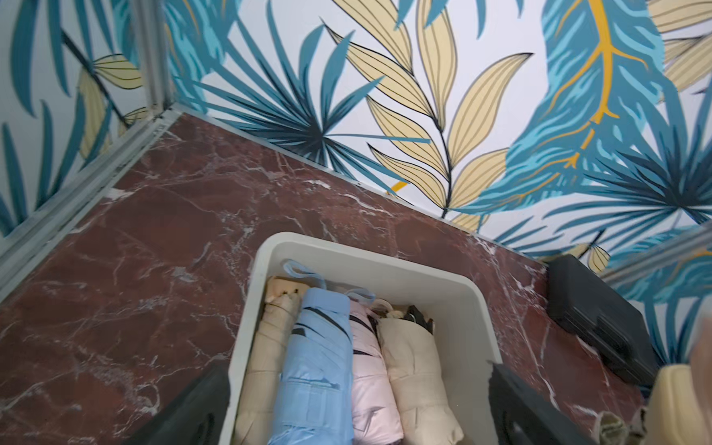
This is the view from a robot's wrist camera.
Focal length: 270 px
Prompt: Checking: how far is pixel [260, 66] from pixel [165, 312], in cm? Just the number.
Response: 40.4

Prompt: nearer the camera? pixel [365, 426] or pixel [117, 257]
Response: pixel [365, 426]

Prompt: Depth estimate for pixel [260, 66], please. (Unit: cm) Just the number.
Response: 48.7

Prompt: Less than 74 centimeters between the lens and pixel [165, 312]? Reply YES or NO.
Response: YES.

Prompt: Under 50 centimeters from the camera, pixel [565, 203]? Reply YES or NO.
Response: NO.

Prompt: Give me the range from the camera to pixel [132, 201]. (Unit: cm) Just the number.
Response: 39.2

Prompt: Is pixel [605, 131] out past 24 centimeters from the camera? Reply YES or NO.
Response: YES.

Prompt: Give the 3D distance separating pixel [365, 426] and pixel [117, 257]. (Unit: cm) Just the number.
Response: 35.8

